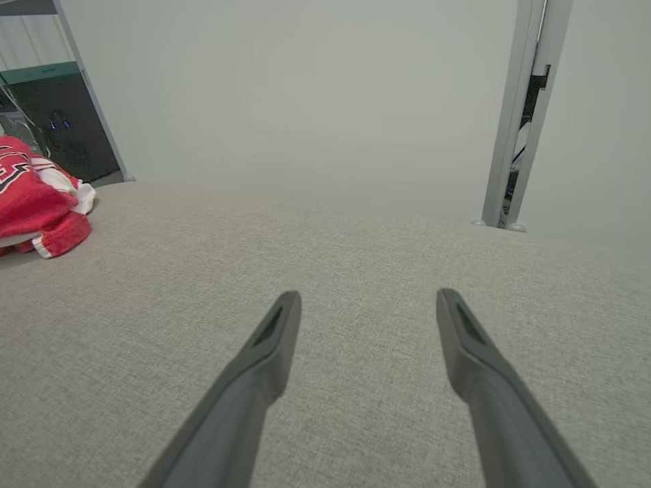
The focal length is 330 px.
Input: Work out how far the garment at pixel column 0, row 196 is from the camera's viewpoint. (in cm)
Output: 34.2 cm
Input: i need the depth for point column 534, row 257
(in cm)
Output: 29.6 cm
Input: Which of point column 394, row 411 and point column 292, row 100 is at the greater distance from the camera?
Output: point column 292, row 100
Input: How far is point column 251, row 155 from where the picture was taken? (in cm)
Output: 79.6 cm
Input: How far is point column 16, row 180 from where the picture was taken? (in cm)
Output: 35.8 cm
